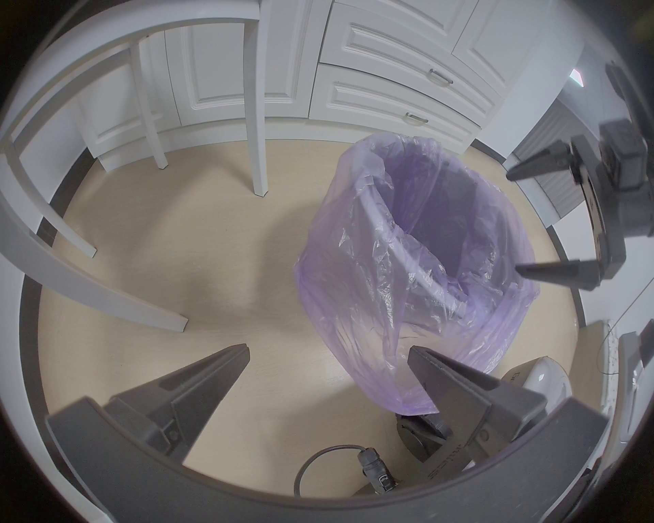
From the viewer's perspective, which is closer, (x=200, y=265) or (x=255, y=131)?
(x=255, y=131)

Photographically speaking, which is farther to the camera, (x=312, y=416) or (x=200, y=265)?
(x=200, y=265)

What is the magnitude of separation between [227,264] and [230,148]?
41.8 cm

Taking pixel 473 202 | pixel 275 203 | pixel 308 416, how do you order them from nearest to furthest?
pixel 473 202, pixel 308 416, pixel 275 203

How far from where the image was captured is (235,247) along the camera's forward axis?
13.10 inches

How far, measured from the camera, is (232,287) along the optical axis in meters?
0.298

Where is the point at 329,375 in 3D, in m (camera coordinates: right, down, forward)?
(0.004, 0.193, 0.268)

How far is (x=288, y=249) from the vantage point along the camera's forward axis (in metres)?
0.354

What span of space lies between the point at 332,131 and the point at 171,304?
68.2 centimetres

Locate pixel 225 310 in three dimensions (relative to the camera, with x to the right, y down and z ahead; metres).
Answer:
(-0.179, 0.085, 0.279)

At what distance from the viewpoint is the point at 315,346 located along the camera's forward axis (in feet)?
0.940

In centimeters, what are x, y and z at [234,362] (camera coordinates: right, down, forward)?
(-4.7, 5.1, 7.6)

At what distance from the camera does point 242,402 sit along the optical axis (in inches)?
8.68

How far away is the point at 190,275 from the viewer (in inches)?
11.37

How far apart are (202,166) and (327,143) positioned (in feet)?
1.395

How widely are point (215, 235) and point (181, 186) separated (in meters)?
0.219

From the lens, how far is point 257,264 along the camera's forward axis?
32.8 centimetres

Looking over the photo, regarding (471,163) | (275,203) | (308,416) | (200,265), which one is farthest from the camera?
(471,163)

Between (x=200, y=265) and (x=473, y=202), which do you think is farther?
(x=200, y=265)

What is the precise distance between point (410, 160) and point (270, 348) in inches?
13.57

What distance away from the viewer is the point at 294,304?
1.019 ft

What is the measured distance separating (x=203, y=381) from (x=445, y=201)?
0.306m

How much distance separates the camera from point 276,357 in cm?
26.5
